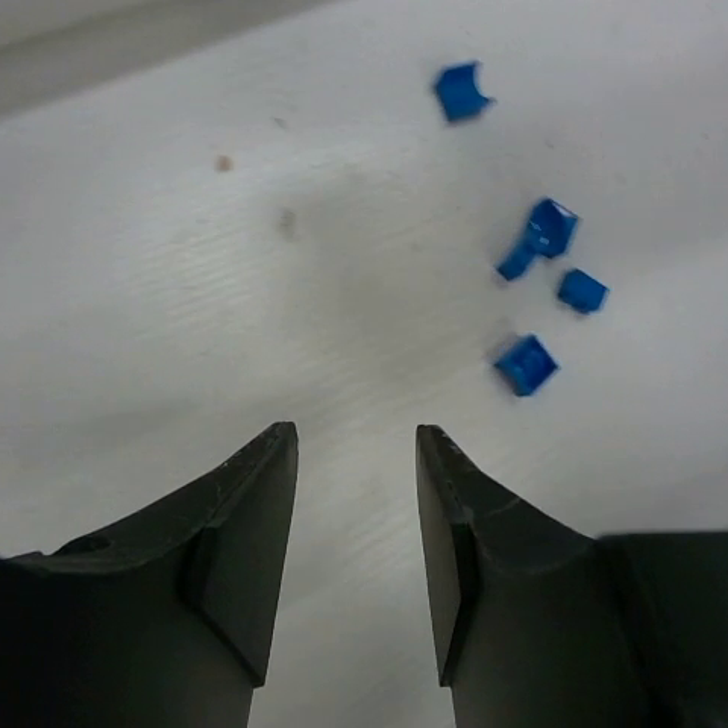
measured fingertip distance to the small blue brick located at [455, 87]: 13.9 centimeters
TCP lateral offset to the tiny blue block located at [527, 364]: right: 5.5 centimeters
gripper advance needed to reach the tiny blue block located at [527, 364]: 5.1 centimeters
